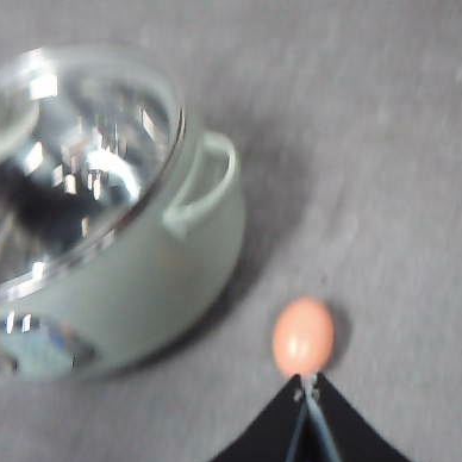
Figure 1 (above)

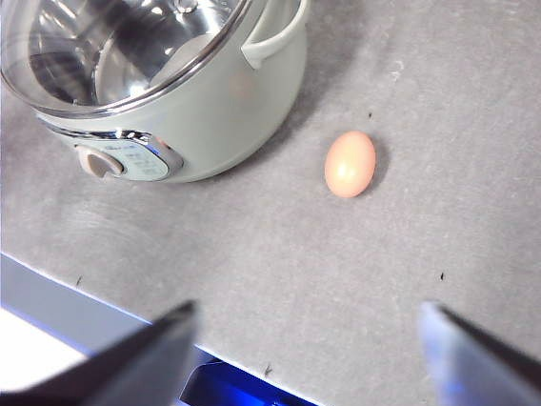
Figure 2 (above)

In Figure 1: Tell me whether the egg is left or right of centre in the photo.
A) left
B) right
B)
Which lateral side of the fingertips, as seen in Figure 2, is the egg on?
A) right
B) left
A)
